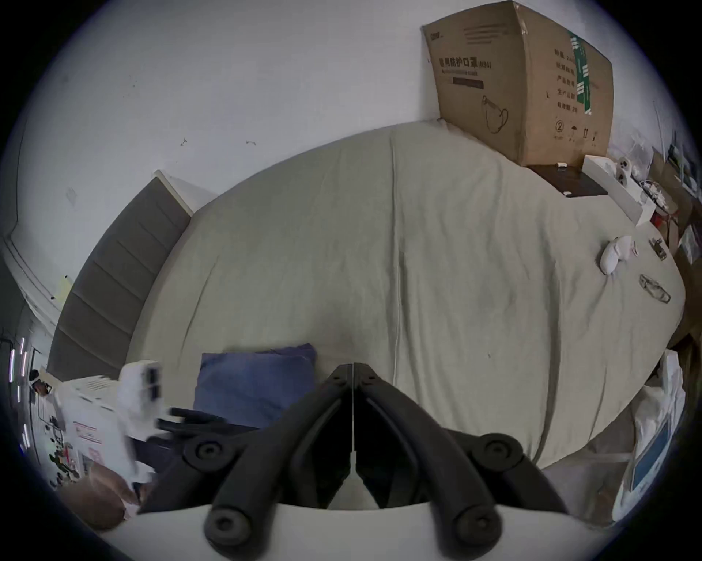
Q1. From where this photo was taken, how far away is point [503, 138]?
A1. 41.5 centimetres.

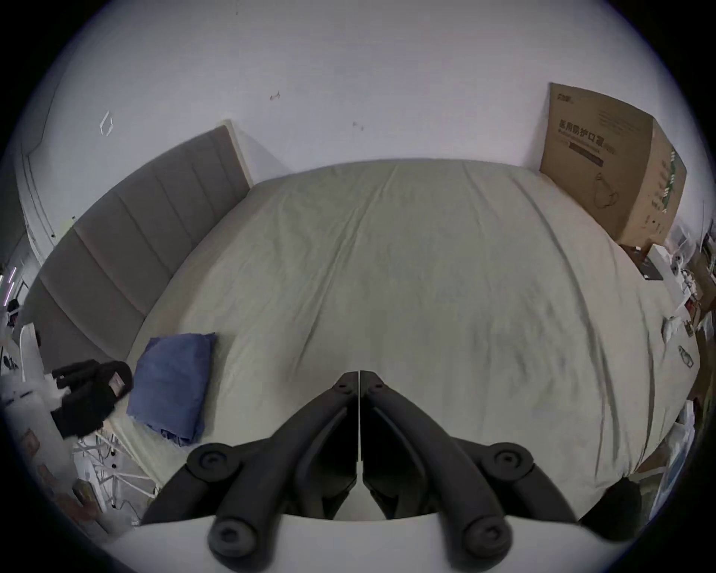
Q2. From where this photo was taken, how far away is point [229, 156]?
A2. 73.0 centimetres.

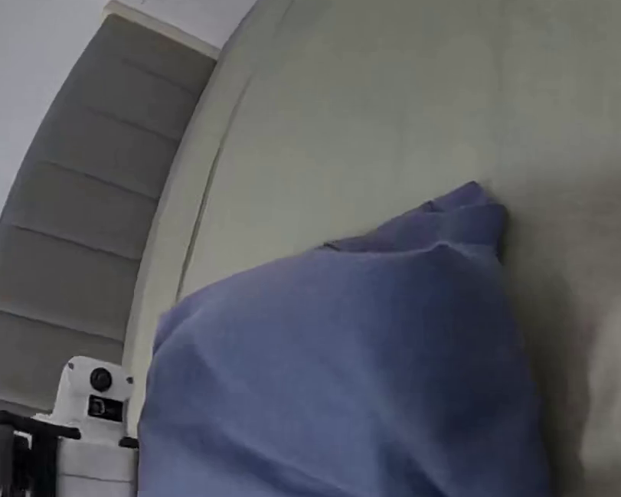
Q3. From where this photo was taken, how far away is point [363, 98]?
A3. 21.1 centimetres.

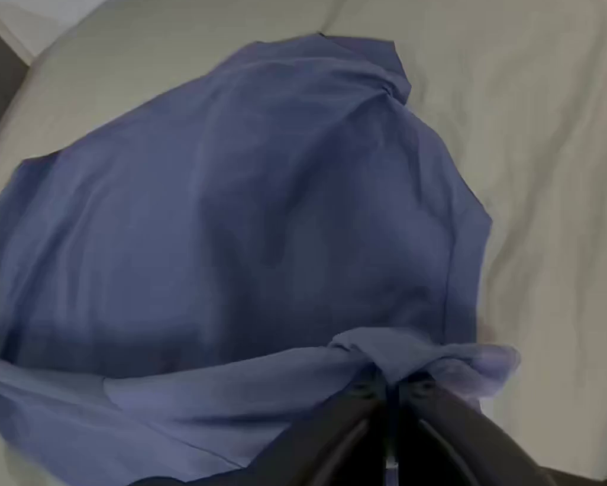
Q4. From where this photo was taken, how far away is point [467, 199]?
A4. 17.9 centimetres.

